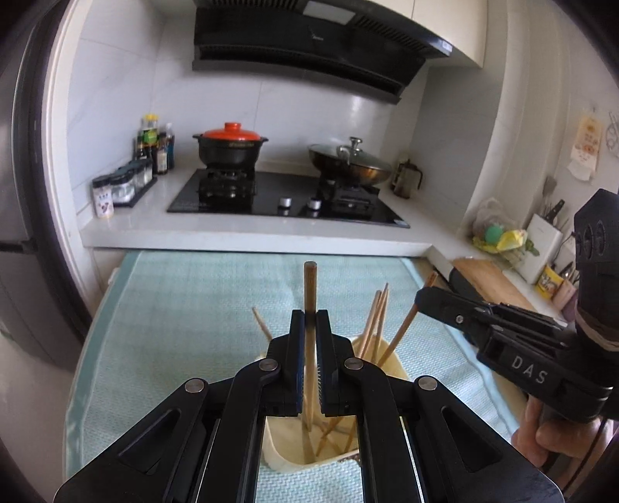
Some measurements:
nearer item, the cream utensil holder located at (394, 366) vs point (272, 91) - The cream utensil holder located at (394, 366)
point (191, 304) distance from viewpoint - 0.404 m
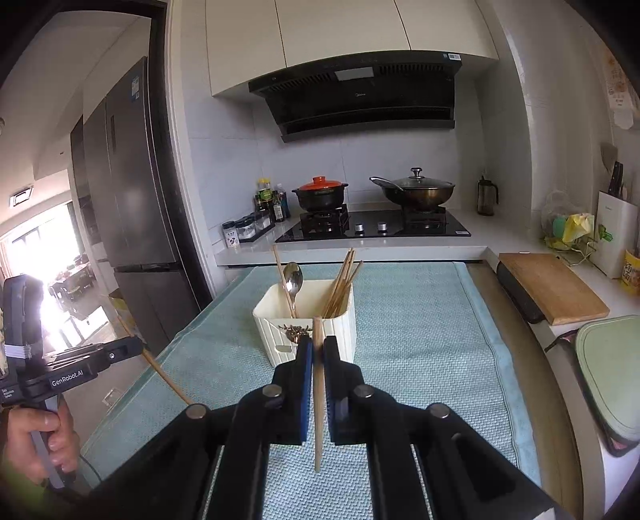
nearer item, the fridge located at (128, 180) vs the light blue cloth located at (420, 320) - The light blue cloth
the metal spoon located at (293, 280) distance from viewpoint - 0.470 m
